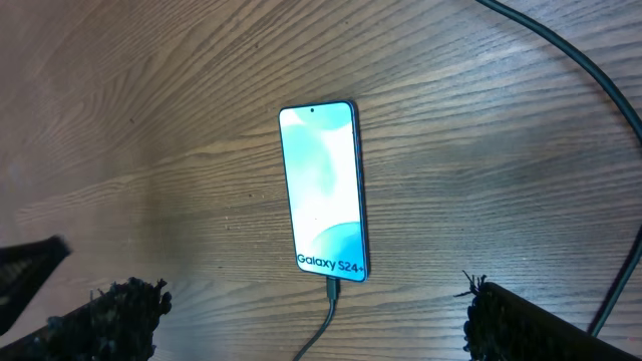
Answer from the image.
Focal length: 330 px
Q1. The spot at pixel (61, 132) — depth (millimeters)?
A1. 536 millimeters

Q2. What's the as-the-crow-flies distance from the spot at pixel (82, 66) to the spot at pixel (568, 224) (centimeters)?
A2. 58.8 centimeters

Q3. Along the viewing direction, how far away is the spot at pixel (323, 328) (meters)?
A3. 0.334 meters

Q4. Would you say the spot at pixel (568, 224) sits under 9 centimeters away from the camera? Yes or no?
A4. no

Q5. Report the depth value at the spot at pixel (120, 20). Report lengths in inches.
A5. 15.4 inches

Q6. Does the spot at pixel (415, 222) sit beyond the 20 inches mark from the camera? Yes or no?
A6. no

